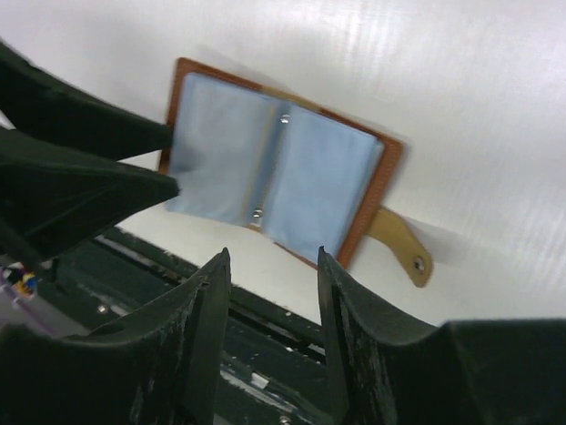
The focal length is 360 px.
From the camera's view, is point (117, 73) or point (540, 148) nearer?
point (540, 148)

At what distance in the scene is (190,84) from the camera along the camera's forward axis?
223 mm

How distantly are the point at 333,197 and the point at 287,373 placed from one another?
16.8 cm

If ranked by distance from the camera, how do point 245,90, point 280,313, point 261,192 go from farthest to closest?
point 280,313 → point 261,192 → point 245,90

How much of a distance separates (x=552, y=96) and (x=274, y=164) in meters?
0.157

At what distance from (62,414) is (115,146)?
19.8 cm

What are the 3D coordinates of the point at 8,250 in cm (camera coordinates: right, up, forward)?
(-13.0, -1.8, 16.9)

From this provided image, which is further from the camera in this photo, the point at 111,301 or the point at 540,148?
the point at 111,301

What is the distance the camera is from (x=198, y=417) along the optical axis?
95 mm

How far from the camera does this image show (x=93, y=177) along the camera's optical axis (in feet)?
0.577

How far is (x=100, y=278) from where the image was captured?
39.8cm

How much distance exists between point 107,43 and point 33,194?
0.615ft

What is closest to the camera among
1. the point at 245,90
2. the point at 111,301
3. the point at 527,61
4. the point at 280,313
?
the point at 527,61

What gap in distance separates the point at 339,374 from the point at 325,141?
15.6 centimetres

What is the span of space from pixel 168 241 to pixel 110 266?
10.4 cm

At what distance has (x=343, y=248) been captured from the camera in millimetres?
237

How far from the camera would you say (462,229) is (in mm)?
205

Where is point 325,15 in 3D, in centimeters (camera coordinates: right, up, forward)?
(2.5, 11.6, 20.9)

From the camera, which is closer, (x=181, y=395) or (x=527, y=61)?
(x=181, y=395)

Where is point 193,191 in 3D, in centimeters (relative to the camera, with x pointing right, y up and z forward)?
(-6.3, 1.5, 25.4)

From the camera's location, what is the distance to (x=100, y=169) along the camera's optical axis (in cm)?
17.4

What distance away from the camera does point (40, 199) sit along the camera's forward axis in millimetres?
172

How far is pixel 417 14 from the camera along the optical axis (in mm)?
187
